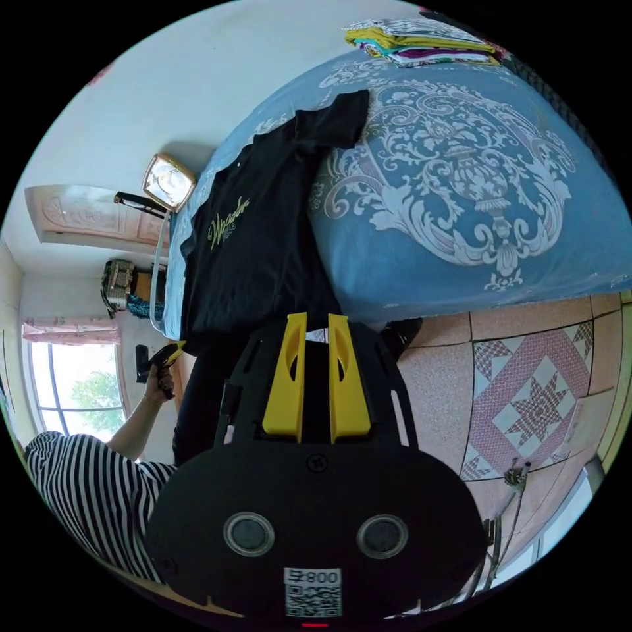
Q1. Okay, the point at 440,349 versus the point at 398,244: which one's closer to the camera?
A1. The point at 398,244 sits closer.

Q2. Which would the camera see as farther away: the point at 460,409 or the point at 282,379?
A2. the point at 460,409

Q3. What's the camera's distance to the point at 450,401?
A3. It's 0.49 m away.

